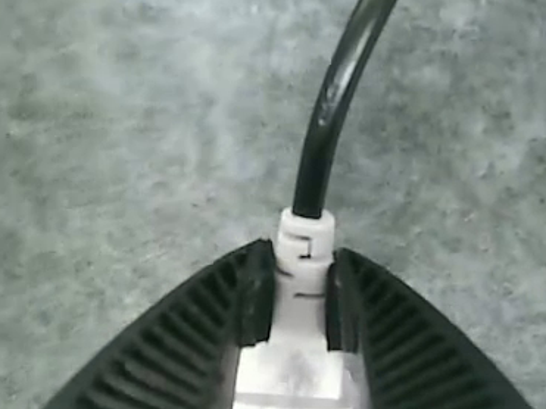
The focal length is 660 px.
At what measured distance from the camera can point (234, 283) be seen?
11.7 cm

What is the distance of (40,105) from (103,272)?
39mm

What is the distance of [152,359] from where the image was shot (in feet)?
0.321

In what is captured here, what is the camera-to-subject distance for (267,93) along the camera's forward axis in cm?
14.0

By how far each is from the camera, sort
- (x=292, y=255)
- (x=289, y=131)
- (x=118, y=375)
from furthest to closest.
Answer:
(x=289, y=131) → (x=292, y=255) → (x=118, y=375)

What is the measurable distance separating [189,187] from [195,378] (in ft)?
0.193

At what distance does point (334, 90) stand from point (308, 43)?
0.032 meters

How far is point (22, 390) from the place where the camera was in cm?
16.5

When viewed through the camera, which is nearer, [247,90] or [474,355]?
[474,355]

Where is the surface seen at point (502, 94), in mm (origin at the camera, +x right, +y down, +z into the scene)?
(48, -23, 133)

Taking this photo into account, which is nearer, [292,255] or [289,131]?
[292,255]

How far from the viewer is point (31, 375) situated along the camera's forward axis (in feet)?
0.537

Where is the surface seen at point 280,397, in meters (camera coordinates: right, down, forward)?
(0.002, 0.036, 0.128)

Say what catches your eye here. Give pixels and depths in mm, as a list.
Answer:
- white two-prong plug (295, 365): 126 mm

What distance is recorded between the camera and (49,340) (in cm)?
16.1

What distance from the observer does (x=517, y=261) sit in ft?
0.463

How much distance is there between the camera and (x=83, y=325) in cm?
15.9

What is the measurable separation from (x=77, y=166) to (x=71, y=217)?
0.45 inches
